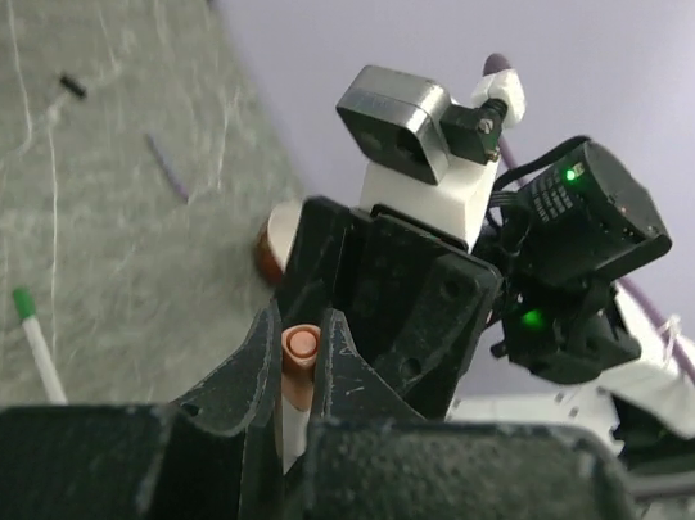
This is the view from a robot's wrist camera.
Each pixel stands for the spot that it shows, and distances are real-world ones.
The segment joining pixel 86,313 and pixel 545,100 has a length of twenty-four inches.
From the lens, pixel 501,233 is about ten inches away.
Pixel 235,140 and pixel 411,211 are twenty-three inches apart.
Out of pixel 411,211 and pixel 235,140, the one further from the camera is pixel 235,140.
